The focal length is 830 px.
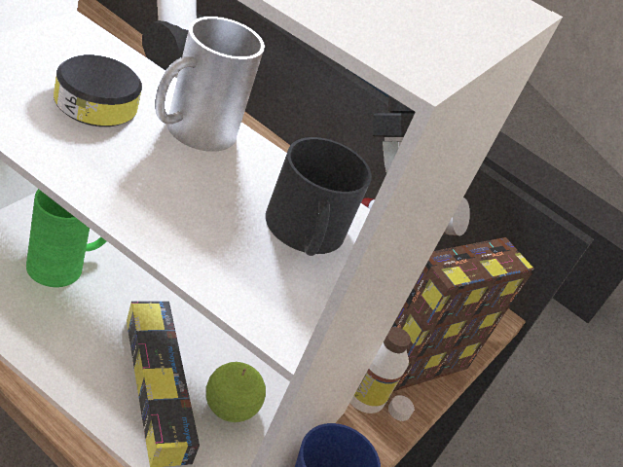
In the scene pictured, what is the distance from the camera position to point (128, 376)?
95.3cm

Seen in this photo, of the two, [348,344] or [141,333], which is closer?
[348,344]

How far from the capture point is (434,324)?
39.03 inches

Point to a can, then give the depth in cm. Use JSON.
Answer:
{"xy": [97, 90], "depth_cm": 81.5}

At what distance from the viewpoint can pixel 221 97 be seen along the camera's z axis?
2.672 feet

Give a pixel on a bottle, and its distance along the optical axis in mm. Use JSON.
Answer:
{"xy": [384, 373], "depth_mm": 984}

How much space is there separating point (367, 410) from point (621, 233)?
1999mm

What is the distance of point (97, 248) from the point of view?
3.445 feet

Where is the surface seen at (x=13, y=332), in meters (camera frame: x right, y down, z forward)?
(-0.341, 0.113, 0.949)

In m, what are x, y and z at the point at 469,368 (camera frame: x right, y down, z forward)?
(0.219, 0.186, 1.148)

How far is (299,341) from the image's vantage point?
0.699 meters

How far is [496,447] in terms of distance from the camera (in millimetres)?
2336

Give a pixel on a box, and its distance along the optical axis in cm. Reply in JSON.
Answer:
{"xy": [458, 306], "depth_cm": 99.1}

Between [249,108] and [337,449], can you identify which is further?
[249,108]

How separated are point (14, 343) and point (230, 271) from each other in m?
0.344

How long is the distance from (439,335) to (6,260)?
0.541 m

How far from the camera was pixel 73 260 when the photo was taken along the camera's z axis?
99.8 centimetres

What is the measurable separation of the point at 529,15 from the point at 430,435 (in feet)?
3.185

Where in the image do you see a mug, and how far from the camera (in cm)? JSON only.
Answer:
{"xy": [210, 84], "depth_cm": 80.4}

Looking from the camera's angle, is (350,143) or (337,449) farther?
(350,143)

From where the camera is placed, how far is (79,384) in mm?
924
